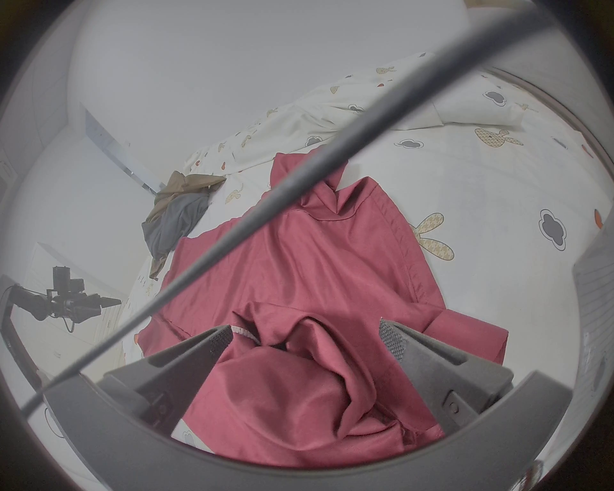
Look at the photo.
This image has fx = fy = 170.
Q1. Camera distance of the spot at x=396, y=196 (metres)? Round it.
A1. About 0.18 metres.

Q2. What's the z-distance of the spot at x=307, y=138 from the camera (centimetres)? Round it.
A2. About 39 centimetres.

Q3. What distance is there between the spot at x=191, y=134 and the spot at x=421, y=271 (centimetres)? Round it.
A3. About 155 centimetres.

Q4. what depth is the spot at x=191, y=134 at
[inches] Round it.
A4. About 37 inches.

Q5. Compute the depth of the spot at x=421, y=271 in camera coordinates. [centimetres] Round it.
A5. About 12 centimetres.

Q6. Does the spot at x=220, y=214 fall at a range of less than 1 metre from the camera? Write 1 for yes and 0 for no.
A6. 1

